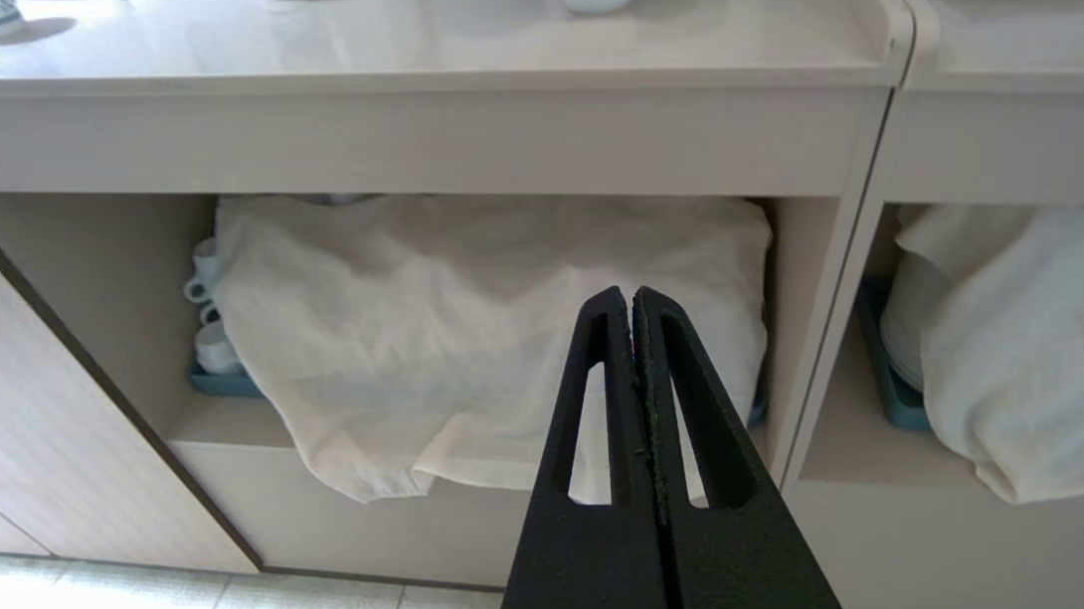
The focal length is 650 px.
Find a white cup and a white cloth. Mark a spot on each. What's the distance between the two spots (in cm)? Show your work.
White cup: pixel (213, 349), depth ≈ 88.2 cm
White cloth: pixel (399, 299), depth ≈ 78.2 cm
Difference across the image ≈ 28.8 cm
Depth difference = 88.2 − 78.2 = 10.0 cm
Straight-line distance = √(difference across the image² + depth difference²) = √(28.8² + 10.0²) = 30.5 cm
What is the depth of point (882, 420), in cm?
81.8
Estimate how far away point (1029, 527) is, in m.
0.785
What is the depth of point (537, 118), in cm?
47.7
